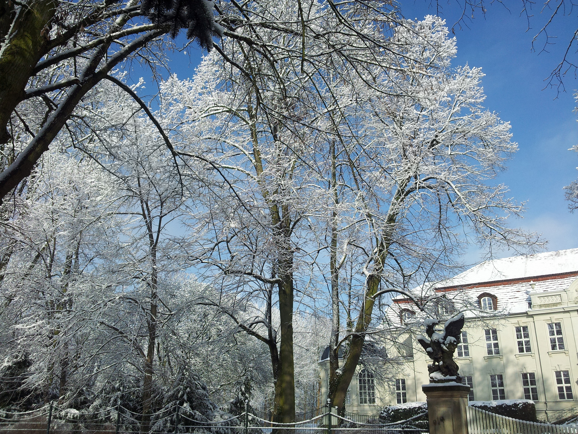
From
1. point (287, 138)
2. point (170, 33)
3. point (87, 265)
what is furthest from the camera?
point (87, 265)

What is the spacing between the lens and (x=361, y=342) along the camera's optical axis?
12695 millimetres

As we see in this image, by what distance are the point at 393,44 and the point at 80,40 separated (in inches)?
173

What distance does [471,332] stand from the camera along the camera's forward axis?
95.8 ft

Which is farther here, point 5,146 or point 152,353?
point 152,353

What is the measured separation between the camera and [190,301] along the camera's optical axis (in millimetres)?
12531

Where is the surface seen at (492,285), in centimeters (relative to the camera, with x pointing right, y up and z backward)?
(1563, -525, -3172)

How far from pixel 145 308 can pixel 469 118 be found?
12786 millimetres

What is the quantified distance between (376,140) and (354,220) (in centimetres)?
330

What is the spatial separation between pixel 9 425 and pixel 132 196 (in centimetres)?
803

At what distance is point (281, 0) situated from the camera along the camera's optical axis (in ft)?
26.8

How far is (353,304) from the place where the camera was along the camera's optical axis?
12914 millimetres

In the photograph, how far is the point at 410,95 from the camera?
6.02m

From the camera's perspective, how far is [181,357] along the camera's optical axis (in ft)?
44.0

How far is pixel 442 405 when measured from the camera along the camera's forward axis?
8.06m

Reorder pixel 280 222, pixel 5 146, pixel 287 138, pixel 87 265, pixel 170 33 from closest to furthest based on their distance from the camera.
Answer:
pixel 170 33 → pixel 287 138 → pixel 5 146 → pixel 280 222 → pixel 87 265

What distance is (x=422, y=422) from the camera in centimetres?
963

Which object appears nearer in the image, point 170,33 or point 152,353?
point 170,33

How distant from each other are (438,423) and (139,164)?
425 inches

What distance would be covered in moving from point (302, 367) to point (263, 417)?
1023 cm

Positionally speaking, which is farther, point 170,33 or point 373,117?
point 373,117

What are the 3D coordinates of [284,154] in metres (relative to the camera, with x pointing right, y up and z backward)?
(-0.14, 1.91, -12.65)

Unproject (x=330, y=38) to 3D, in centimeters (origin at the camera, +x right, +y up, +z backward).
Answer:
(69, 294, -683)
